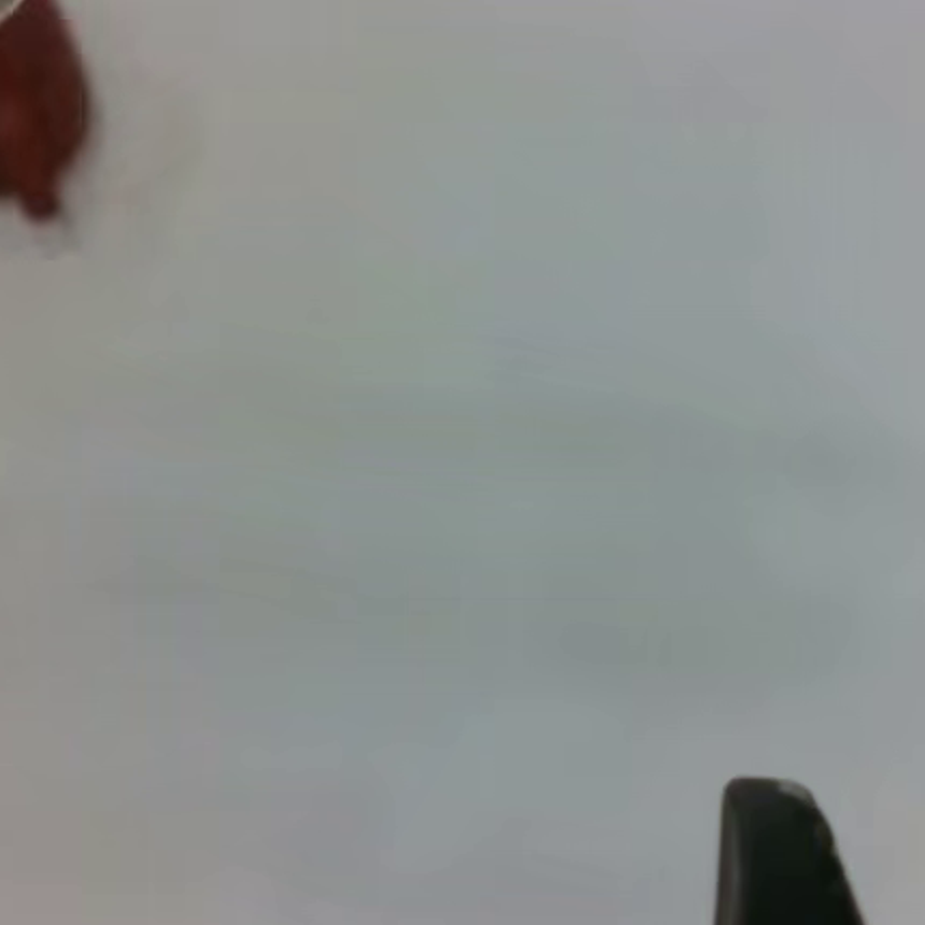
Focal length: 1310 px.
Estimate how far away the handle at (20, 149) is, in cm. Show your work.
True size: about 5.5 cm
Edge pixels: (0, 93), (46, 218)
Size in the image = sqrt((46 - 0)^2 + (218 - 93)^2) = 133 px
Depth = focal length * true size / size in the image = 1310 * 5.5 / 133 = 54.2 cm
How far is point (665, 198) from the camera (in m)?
0.609
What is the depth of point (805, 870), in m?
0.105
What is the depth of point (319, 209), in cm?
60.2
